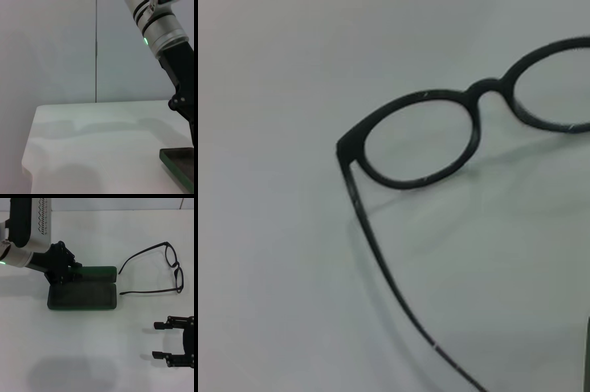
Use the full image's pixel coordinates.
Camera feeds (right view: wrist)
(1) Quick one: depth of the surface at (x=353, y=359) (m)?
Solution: Approx. 0.350 m.
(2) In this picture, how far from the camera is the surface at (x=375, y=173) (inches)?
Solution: Approx. 15.1 in.
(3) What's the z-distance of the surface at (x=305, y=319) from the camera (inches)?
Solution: Approx. 14.7 in.
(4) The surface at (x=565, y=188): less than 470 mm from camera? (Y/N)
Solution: Y.
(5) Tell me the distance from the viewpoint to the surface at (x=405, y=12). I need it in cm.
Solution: Approx. 48.7 cm.
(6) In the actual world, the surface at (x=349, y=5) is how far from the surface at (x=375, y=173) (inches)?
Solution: Approx. 6.7 in.
